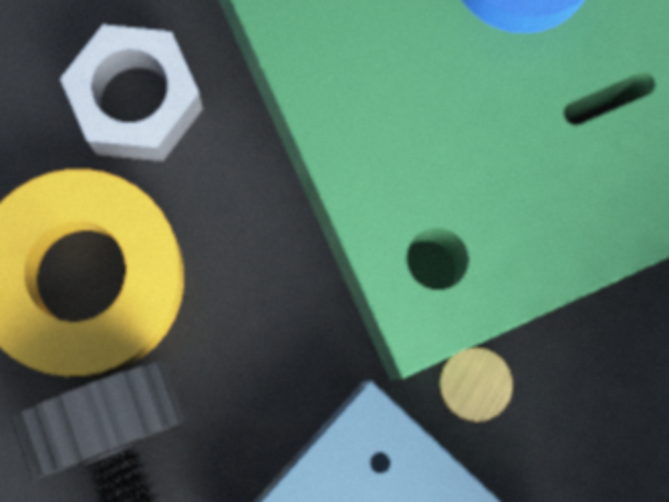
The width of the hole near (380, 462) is 0.006 meters.
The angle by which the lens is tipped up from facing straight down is 8°.
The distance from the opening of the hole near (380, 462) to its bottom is 0.008 meters.
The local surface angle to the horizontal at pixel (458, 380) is 0°.
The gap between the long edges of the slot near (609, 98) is 0.008 meters.
